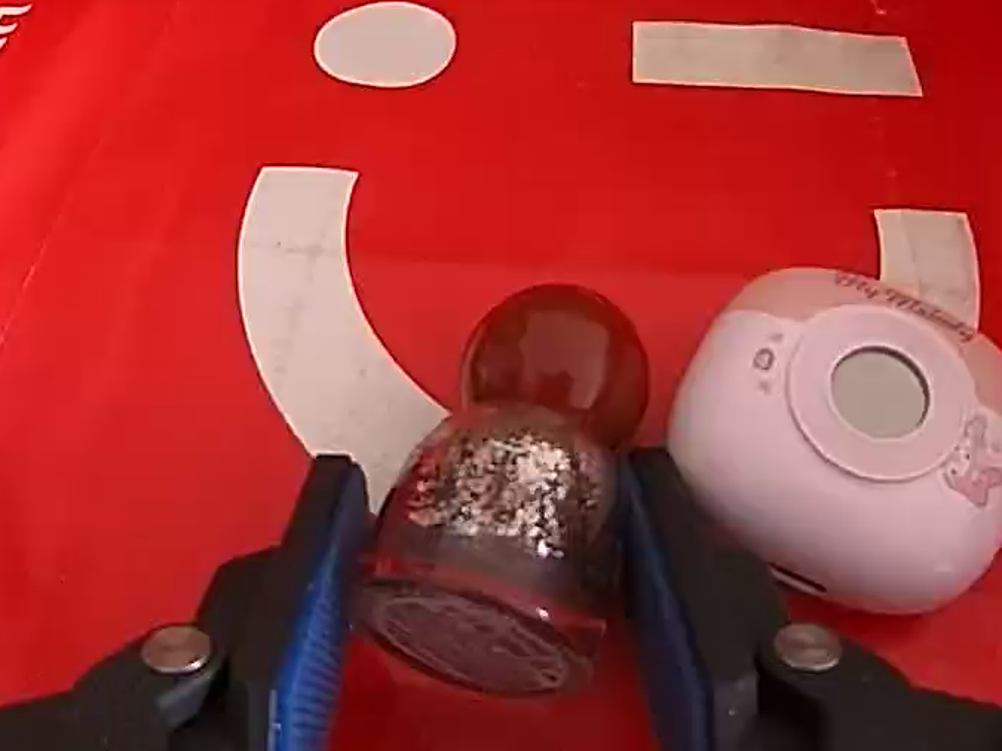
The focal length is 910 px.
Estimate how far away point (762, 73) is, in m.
0.191
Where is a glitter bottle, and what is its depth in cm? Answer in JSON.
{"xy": [506, 526], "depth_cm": 9.8}
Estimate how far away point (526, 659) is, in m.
0.098
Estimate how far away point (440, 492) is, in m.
0.103
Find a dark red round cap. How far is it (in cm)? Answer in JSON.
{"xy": [558, 362], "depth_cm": 11.9}
